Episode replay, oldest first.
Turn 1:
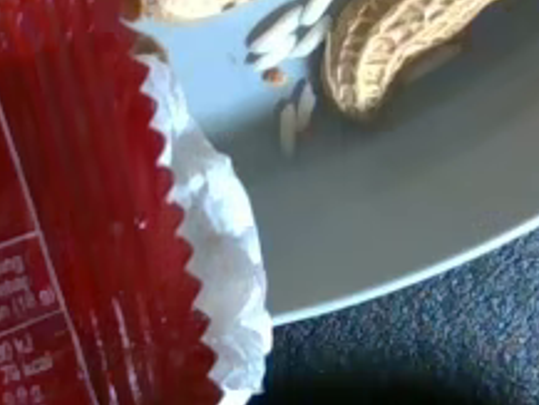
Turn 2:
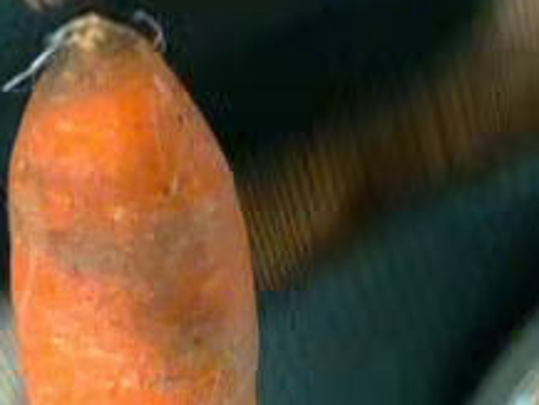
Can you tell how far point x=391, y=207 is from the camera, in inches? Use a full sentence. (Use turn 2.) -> Point x=391, y=207 appears at a camera distance of 7.9 in.
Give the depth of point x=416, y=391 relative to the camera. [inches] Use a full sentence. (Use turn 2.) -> The distance from the camera to point x=416, y=391 is 8.9 in.
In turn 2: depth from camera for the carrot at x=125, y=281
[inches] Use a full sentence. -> Along the camera's viewing axis, the carrot at x=125, y=281 is 2.6 in out.
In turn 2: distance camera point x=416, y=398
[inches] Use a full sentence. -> In camera coordinates, point x=416, y=398 has a depth of 9.0 in.
